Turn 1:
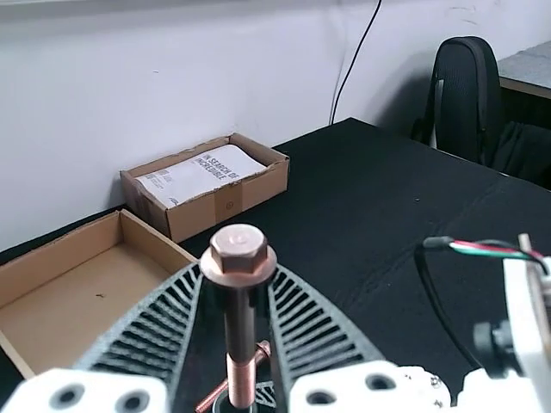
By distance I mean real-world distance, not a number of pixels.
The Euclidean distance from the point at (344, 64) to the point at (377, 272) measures 0.466 m.
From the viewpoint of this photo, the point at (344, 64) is 0.748 m away.
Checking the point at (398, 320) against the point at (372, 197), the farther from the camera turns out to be the point at (372, 197).
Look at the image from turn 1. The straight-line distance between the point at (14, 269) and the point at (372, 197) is 0.435 m.
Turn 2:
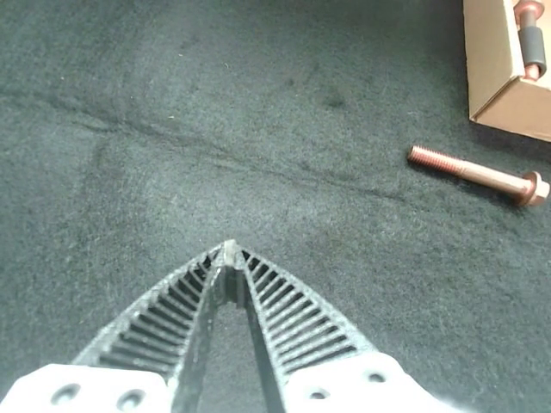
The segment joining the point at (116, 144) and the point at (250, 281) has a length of 0.117 m.
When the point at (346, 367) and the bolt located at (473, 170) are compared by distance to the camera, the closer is the point at (346, 367).
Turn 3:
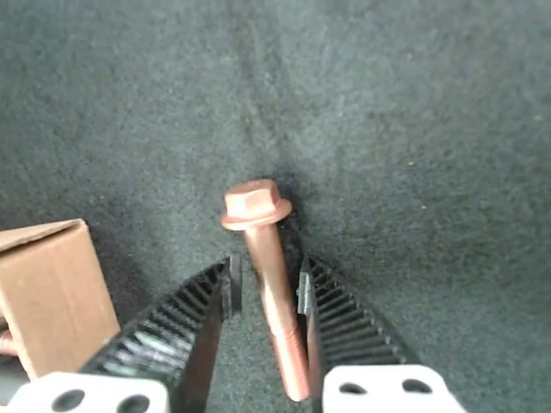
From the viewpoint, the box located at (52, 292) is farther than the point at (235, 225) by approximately 0.026 m.
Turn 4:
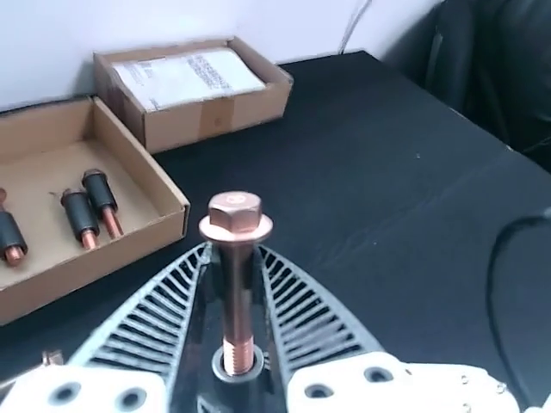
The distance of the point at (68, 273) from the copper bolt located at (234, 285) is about 0.174 m.
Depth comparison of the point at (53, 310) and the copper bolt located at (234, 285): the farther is the point at (53, 310).
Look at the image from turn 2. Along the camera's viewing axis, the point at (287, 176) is 0.198 m out.
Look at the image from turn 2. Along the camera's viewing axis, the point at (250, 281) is 0.107 m out.
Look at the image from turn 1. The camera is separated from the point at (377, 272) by 0.430 m.
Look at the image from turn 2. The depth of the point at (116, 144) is 0.188 m.
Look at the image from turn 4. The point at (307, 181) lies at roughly 0.423 m from the camera.
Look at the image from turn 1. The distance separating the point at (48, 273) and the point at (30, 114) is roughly 0.157 m.
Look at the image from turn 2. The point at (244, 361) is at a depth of 0.158 m.
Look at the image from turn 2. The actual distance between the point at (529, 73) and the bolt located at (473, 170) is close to 0.093 m.
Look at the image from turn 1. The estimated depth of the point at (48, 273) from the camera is 0.362 m.
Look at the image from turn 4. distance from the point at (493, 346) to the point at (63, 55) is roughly 0.480 m
